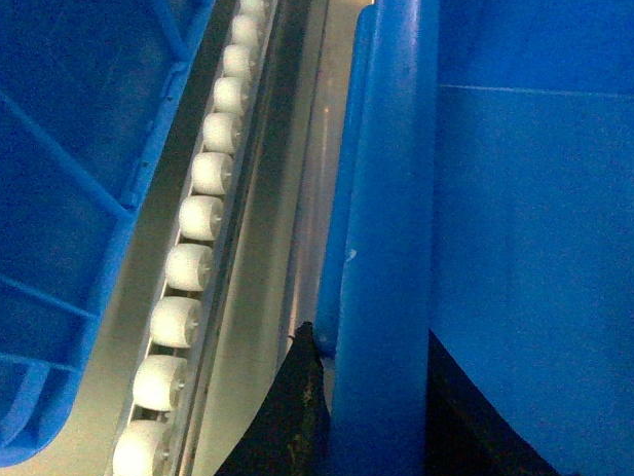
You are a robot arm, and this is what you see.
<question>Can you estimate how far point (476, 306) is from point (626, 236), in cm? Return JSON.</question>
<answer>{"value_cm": 9.9}</answer>
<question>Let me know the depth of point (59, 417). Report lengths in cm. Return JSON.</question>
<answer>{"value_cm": 21.5}</answer>
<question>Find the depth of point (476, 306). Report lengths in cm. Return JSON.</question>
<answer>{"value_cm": 22.6}</answer>
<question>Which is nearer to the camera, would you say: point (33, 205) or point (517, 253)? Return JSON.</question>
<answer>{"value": "point (33, 205)"}</answer>
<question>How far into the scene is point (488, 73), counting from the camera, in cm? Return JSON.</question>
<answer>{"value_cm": 26.3}</answer>
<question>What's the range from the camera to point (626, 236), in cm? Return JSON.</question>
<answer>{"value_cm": 23.5}</answer>
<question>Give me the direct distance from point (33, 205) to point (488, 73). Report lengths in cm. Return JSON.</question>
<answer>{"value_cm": 26.3}</answer>
